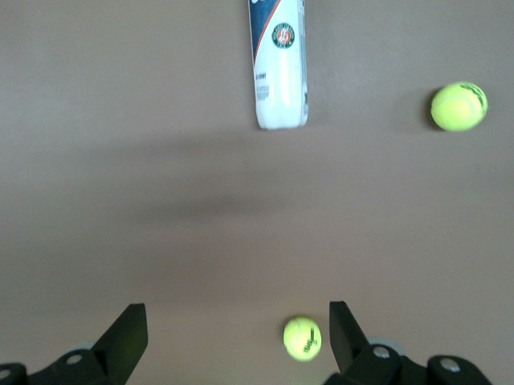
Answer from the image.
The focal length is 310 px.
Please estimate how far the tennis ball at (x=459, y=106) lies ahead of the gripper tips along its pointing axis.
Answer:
Approx. 27.0cm.
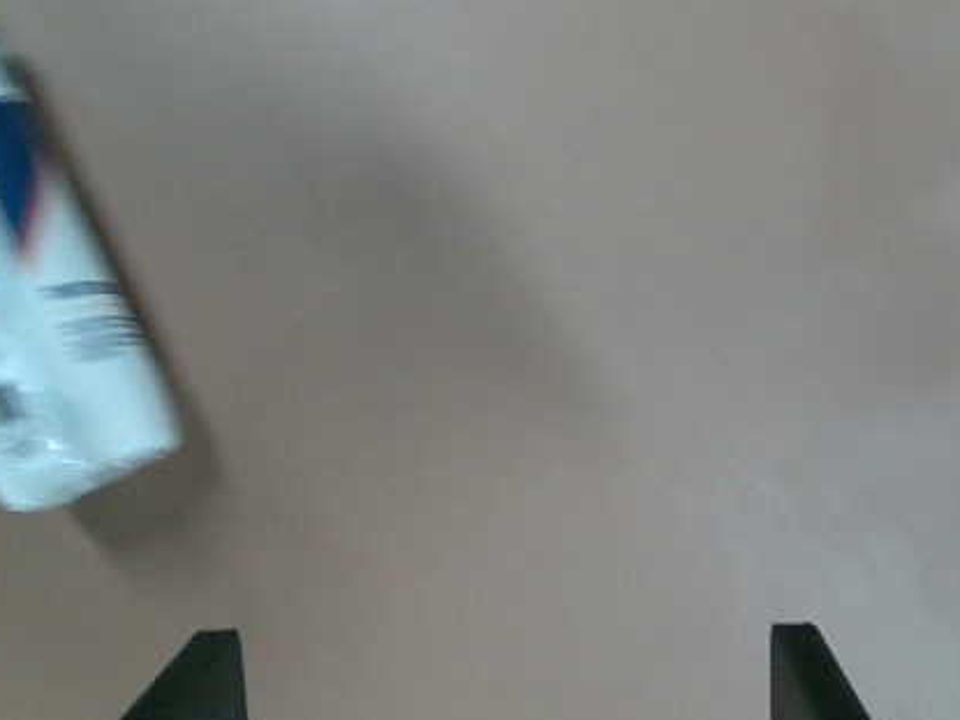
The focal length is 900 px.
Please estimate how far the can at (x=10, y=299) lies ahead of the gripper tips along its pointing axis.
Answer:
Approx. 19.1cm.
